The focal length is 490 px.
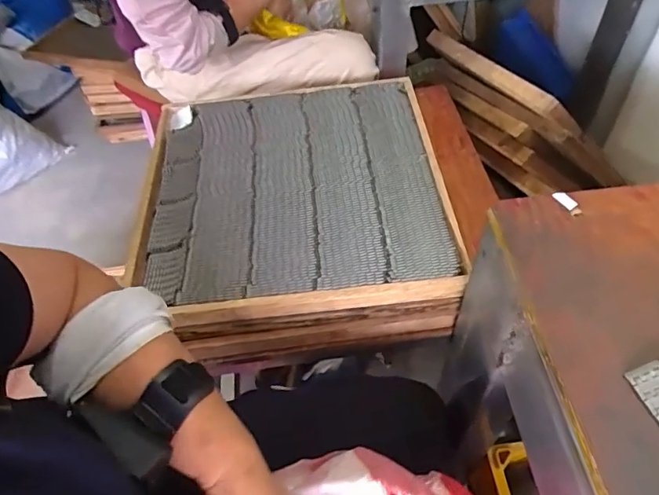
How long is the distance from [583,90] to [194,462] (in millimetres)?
1022

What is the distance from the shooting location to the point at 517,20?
119.0cm

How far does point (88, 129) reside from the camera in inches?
66.23

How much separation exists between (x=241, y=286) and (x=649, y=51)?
0.871 m

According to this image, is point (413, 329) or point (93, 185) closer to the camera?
point (413, 329)

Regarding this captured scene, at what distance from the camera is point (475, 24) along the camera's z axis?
1530 millimetres

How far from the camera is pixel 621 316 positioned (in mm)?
339

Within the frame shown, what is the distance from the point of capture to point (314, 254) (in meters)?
0.570

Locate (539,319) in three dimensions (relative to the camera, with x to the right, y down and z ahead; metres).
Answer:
(0.150, 0.051, 0.347)

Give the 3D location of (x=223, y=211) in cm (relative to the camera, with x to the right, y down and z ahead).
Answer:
(-13.3, -4.5, 60.8)

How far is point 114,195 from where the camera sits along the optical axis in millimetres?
1689

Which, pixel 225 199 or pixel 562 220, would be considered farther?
pixel 225 199

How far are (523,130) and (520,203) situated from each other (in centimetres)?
37.1

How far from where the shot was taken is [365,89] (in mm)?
762

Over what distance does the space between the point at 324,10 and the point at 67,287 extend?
0.902 meters

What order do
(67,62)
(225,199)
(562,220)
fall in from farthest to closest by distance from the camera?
(67,62) → (225,199) → (562,220)

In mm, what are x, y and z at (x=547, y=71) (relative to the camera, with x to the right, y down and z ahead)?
(569, -459, 1271)

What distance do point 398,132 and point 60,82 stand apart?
1.653 m

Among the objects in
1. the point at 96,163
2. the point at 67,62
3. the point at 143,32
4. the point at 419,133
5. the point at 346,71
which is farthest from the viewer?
the point at 96,163

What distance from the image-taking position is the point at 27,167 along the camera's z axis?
1.488 m

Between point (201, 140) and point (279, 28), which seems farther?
point (279, 28)

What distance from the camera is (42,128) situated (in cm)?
172.0

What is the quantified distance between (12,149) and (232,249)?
1.240 m
